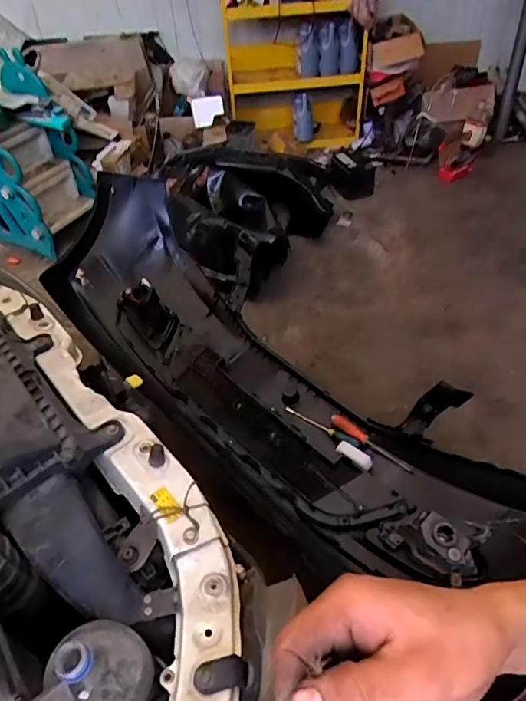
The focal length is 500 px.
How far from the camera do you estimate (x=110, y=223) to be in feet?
5.67

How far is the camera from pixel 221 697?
0.48 m

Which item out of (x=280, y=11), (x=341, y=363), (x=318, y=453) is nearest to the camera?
(x=318, y=453)

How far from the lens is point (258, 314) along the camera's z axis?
2290 millimetres

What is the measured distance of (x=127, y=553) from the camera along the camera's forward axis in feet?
2.18

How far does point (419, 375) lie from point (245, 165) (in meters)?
1.39

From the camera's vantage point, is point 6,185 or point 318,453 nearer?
point 318,453

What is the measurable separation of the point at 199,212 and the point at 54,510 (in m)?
1.77

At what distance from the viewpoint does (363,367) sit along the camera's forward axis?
2094mm

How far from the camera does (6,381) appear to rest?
0.74 metres

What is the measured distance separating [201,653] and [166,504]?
199 mm

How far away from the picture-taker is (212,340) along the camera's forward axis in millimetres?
1694

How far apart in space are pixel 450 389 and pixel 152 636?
824 millimetres

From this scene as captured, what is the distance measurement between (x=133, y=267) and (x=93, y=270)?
0.14 metres

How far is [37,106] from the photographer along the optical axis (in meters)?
2.29

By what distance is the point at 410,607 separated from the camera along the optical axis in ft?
0.81

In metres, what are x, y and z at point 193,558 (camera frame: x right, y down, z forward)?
(-0.087, 0.260, 0.624)

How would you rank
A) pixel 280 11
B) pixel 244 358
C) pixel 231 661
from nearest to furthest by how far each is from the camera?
pixel 231 661 < pixel 244 358 < pixel 280 11

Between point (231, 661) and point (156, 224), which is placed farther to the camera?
point (156, 224)

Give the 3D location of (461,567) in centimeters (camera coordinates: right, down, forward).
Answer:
(39.0, 42.6, 97.8)

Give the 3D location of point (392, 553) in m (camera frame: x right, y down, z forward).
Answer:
(0.282, 0.442, 1.089)

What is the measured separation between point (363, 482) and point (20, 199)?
83.57 inches
